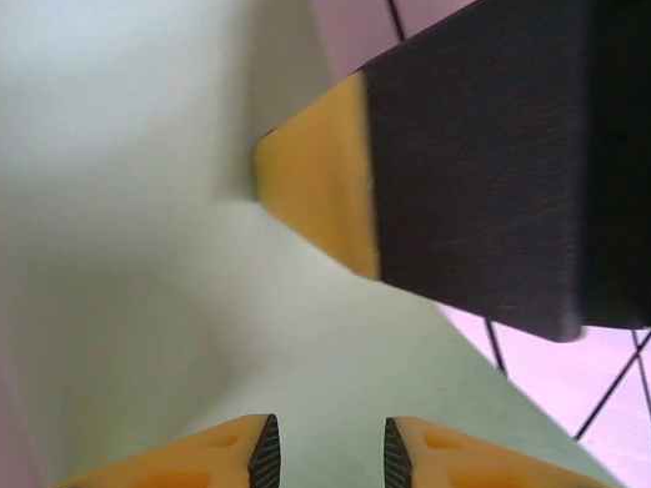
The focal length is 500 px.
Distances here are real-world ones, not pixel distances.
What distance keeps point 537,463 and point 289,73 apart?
0.319 ft

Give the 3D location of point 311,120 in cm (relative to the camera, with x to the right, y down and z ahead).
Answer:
(-0.2, -2.2, 8.8)

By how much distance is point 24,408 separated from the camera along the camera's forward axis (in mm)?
84

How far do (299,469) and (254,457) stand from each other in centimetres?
5.1

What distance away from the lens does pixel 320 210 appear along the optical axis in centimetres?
9.2

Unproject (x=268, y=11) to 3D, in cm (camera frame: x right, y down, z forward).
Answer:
(-1.4, -5.5, 11.7)

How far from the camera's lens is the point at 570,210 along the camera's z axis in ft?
0.24

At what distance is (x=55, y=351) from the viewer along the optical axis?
8.7 cm

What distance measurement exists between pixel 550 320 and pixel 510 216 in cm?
1.8

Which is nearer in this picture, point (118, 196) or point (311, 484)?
point (118, 196)

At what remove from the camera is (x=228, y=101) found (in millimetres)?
110

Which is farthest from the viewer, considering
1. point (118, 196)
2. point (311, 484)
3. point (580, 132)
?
point (311, 484)

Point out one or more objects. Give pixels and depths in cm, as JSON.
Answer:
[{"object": "paper", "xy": [115, 206], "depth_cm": 9.5}]

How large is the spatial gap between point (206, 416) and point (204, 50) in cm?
7.9

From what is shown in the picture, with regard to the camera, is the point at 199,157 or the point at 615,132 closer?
the point at 615,132

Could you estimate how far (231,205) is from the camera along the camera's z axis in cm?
11.0

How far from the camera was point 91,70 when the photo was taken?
9.3 cm

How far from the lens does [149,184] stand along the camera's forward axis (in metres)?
0.10
